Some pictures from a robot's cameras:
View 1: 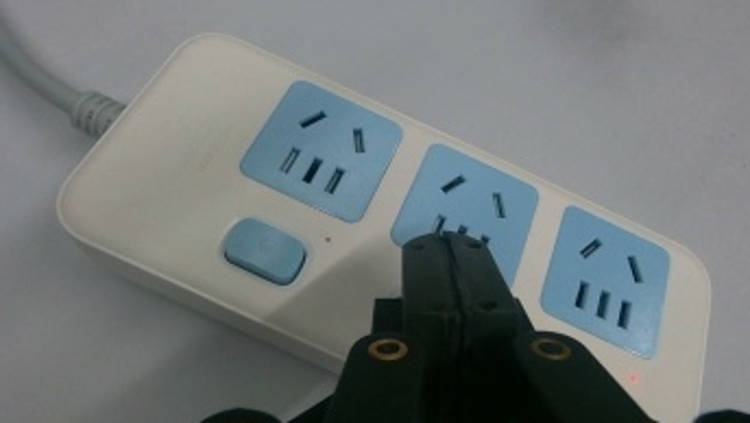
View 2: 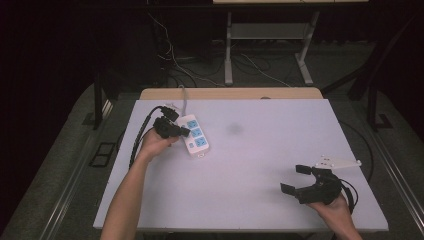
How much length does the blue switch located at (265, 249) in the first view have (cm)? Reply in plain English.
2 cm.
